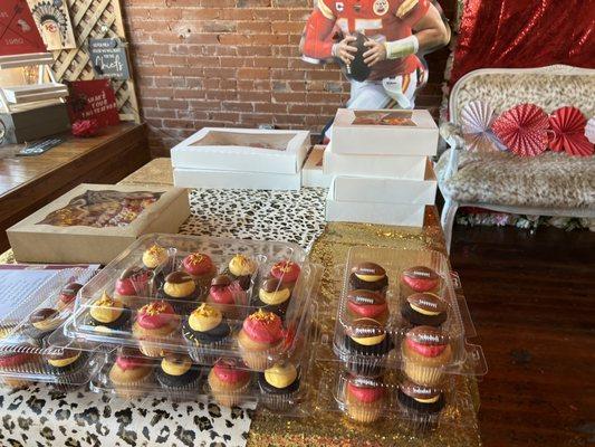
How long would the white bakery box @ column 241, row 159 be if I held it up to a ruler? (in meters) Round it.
0.29 m
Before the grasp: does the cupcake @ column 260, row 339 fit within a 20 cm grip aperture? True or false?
True
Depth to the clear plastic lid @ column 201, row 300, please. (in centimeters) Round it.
88 cm
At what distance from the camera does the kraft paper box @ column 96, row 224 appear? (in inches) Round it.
43 in
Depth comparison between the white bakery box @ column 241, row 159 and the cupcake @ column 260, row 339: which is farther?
The white bakery box
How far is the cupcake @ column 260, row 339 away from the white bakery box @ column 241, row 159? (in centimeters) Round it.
67 cm
